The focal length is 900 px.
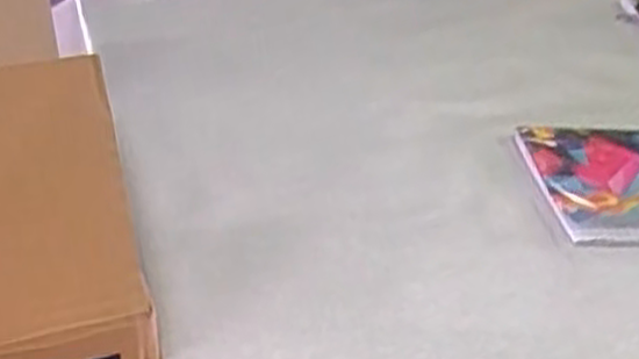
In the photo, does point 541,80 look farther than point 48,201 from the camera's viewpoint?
Yes

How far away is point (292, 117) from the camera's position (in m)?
0.745

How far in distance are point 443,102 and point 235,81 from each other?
7.17 inches

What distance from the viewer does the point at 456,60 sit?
0.853 m

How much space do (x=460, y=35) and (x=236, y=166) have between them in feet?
1.062

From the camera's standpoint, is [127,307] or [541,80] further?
[541,80]

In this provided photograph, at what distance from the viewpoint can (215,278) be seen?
575 mm

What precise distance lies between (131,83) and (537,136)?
35.0 cm

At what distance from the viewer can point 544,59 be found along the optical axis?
848mm

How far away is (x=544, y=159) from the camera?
2.322 ft

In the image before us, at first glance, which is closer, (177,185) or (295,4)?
(177,185)

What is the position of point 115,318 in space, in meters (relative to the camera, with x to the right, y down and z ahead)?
(-0.107, 0.073, 0.464)

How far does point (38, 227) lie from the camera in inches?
17.77

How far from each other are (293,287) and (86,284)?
0.507 ft

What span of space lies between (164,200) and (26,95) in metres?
0.206

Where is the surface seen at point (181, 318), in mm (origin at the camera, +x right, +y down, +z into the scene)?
(-83, 84, 537)

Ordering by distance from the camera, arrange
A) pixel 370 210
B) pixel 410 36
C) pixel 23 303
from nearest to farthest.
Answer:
pixel 23 303 → pixel 370 210 → pixel 410 36

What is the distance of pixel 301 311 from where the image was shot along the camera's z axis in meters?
0.555

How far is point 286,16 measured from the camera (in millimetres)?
914

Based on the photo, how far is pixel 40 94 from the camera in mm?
442

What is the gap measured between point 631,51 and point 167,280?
1.715 ft

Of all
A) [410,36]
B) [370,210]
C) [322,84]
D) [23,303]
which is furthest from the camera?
[410,36]

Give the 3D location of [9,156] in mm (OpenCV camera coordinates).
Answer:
(-157, -12, 442)
